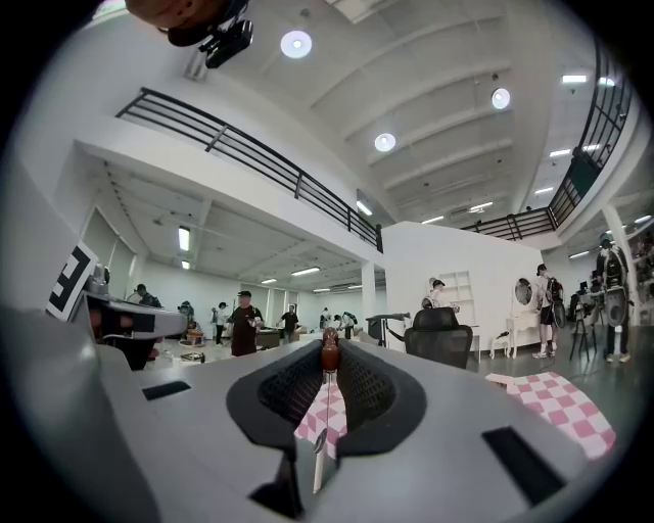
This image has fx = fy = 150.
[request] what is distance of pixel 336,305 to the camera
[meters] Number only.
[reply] 7.846
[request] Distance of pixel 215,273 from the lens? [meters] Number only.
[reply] 5.746
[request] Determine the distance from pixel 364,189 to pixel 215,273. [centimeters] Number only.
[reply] 687.1
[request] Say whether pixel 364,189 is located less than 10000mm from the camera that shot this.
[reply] Yes.
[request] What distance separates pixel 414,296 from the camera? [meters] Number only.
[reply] 3.649
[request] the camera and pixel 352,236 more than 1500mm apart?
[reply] Yes.
